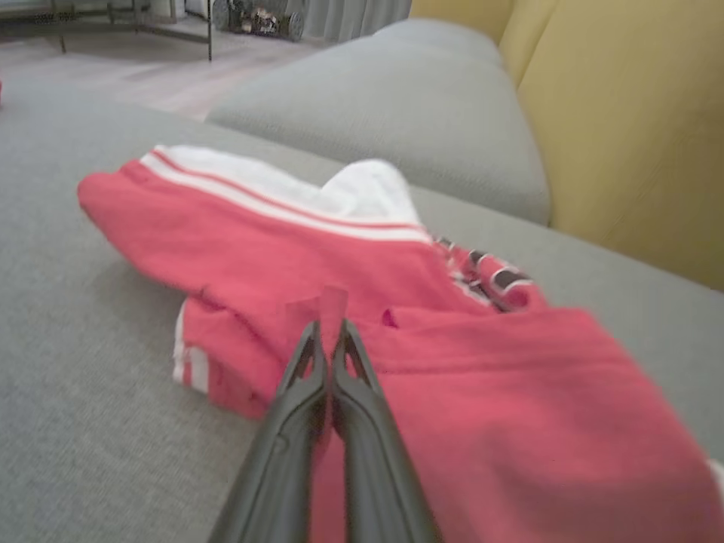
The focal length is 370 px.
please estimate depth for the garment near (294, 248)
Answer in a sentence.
From the viewpoint of this photo, the garment near (294, 248) is 16.3 cm away.

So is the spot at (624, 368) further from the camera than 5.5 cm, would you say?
Yes

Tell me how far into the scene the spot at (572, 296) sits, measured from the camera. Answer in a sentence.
From the viewpoint of this photo, the spot at (572, 296) is 26.5 cm away.

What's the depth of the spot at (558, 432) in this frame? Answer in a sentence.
The spot at (558, 432) has a depth from the camera of 9.7 cm.

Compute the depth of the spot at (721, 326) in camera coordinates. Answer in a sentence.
Relative to the camera, the spot at (721, 326) sits at a depth of 29.4 cm.

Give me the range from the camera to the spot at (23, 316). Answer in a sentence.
As far as I can tell, the spot at (23, 316) is 15.6 cm from the camera.

